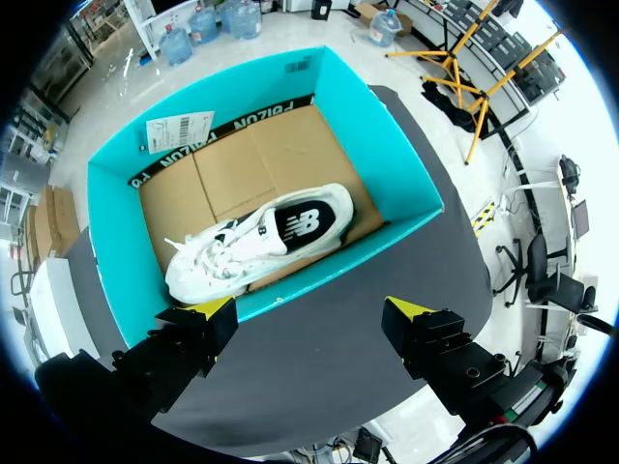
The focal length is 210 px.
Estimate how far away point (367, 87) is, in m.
0.205
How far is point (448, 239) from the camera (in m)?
0.363
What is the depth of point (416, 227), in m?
0.187
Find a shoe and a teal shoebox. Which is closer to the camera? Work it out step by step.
Shoe: at (216, 265), depth ≈ 22.7 cm
Teal shoebox: at (310, 76), depth ≈ 27.3 cm
Comparison: 22.7 < 27.3
Closer: shoe
